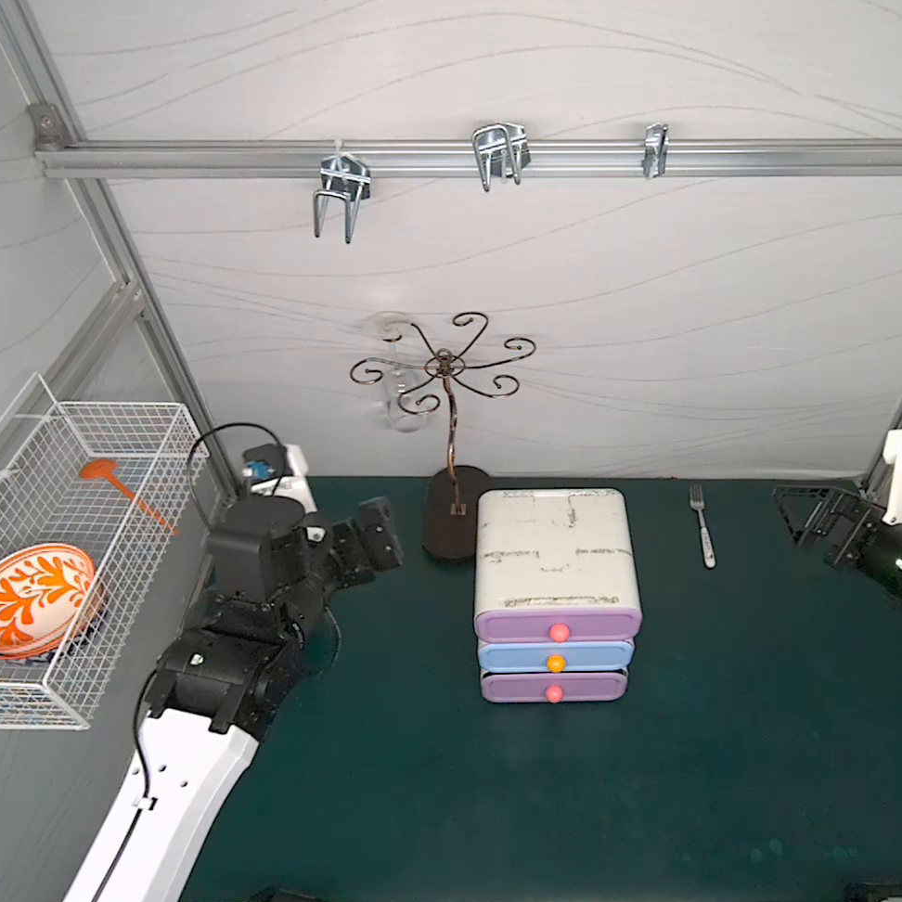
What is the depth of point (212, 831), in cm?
45.8
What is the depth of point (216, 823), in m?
0.463
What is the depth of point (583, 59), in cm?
76.2
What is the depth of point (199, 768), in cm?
43.6
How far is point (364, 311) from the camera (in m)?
1.002
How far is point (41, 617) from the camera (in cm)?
64.1
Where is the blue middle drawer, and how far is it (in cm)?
(493, 657), 86.5 cm
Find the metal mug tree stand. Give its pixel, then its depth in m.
(457, 502), 1.150 m
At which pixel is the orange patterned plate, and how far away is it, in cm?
(31, 601), 64.9 cm
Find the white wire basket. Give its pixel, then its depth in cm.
(16, 588), 64.3 cm
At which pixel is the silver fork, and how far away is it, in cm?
(697, 493), 121.4 cm
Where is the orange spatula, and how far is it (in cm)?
(102, 469), 80.3 cm
